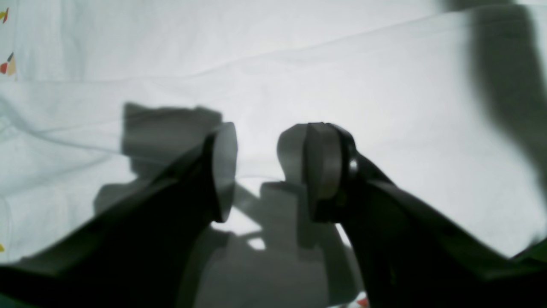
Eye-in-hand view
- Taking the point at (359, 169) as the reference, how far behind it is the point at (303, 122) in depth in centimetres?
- about 4.6 cm
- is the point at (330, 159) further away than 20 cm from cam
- no
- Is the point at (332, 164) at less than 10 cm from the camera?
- yes
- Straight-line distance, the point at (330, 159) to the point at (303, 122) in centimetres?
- about 5.2 cm
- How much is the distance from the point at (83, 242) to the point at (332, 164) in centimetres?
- about 7.2 cm
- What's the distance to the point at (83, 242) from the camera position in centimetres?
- about 5.1 cm
